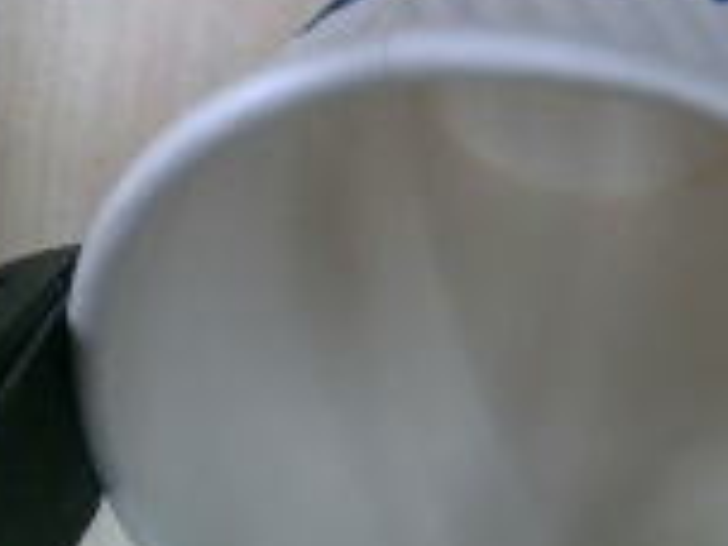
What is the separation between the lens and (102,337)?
8.5cm

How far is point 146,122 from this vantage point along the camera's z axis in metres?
0.175

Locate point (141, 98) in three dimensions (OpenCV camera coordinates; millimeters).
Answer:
(-37, -29, 175)

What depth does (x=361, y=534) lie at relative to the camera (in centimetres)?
9.9

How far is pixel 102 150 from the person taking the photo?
0.176 m

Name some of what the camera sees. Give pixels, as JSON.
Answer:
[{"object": "cup", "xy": [567, 380]}]

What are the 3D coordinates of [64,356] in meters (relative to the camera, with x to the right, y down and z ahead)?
(-0.024, 0.007, 0.085)

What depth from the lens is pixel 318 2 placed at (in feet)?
0.568

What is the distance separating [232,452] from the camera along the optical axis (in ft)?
0.314

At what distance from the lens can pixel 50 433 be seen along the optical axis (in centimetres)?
8.3

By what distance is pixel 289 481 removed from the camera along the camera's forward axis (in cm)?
9.8
